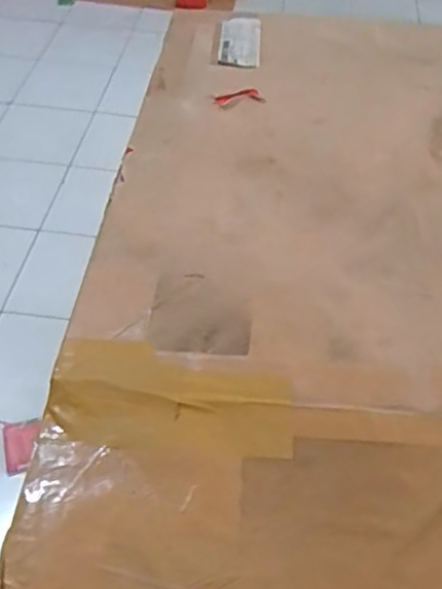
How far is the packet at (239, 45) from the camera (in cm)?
56.6
